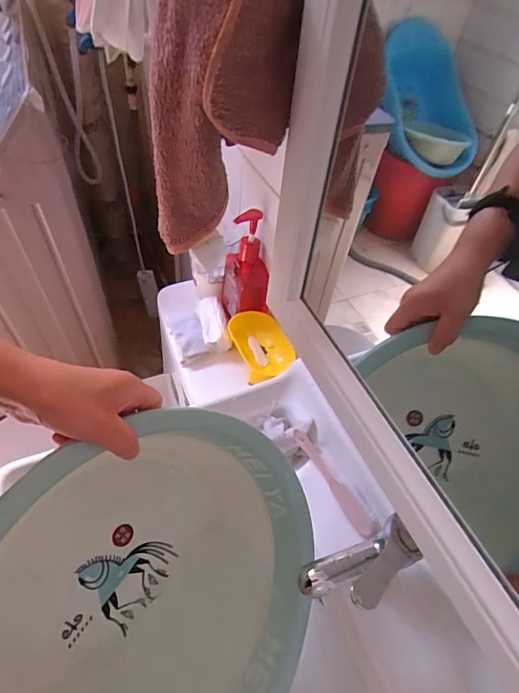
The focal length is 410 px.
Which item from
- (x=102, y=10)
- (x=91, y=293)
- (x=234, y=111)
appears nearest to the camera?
(x=234, y=111)

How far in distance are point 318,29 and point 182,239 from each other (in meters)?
0.179

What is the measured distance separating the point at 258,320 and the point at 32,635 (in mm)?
549

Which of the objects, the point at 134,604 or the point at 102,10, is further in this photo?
the point at 102,10

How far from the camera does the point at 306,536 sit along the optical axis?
1.651 ft

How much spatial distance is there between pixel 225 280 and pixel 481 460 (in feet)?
1.778

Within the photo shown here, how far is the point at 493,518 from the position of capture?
59.1 cm

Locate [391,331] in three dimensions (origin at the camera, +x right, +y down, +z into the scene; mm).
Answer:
(156, -18, 483)

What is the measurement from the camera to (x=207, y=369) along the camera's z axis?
0.761 meters

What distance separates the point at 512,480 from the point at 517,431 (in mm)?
70

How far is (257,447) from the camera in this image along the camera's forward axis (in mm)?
458

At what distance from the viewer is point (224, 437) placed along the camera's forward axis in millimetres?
441

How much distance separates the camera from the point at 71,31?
1.388m

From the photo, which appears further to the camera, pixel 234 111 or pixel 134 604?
pixel 134 604

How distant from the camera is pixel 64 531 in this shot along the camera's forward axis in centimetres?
43.4

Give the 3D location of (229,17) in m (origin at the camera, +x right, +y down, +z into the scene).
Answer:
(-0.018, -0.189, 0.235)

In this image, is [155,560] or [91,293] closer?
[155,560]

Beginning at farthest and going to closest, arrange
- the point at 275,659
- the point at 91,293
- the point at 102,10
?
the point at 91,293 > the point at 102,10 > the point at 275,659

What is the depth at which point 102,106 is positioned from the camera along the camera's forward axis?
1599 mm

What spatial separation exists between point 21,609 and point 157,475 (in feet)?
0.576

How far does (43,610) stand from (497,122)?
2.742m

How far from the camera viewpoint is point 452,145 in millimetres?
2095

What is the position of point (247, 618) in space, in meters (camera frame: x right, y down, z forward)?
(-0.015, 0.329, 0.495)
